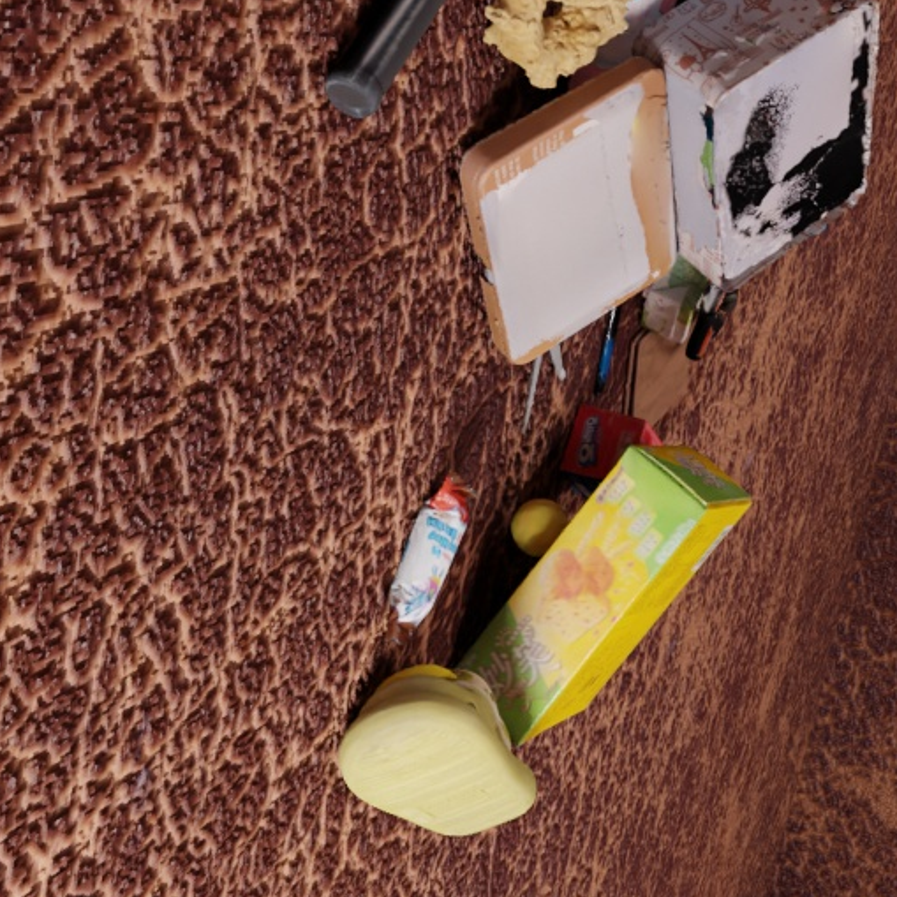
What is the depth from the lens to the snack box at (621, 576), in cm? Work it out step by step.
Opposite edges: (706, 457), (499, 714)
Physical size parallel to the image plane ≈ 23.0 cm
Size in pixels = √((706 − 499)² + (714 − 457)²) = 330 px
Focal length ≈ 1620 px
Distance from the camera = focal length × physical size ÷ size in pixels = 1620 × 23.0 ÷ 330 = 112.9 cm
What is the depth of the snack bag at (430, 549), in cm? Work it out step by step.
Opposite edges: (459, 477), (398, 624)
Physical size parallel to the image plane ≈ 9.4 cm
Size in pixels = √((459 − 398)² + (624 − 477)²) = 159 px
Distance from the camera = focal length × physical size ÷ size in pixels = 1620 × 9.4 ÷ 159 = 95.8 cm
